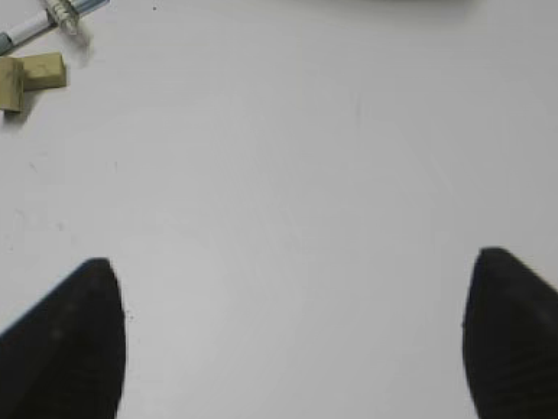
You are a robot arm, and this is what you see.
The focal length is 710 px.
[request] In this picture, how far from the camera is the point at (182, 172)?
[reply] 421 millimetres
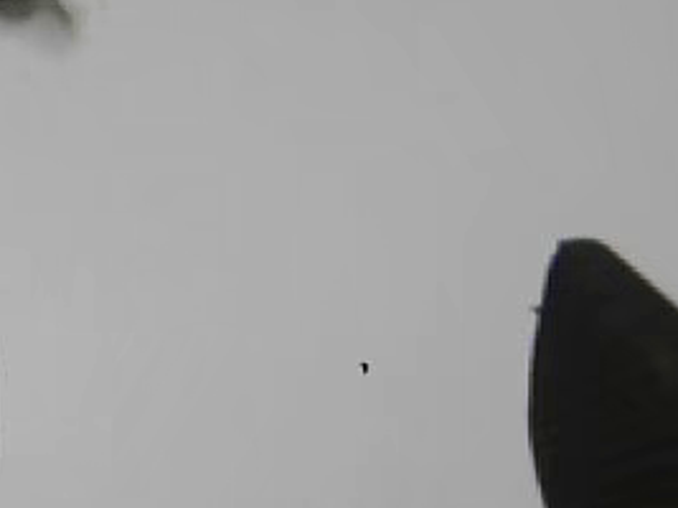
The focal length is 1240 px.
[request] In this picture, how far from the camera is the point at (504, 417)?
[reply] 365 millimetres
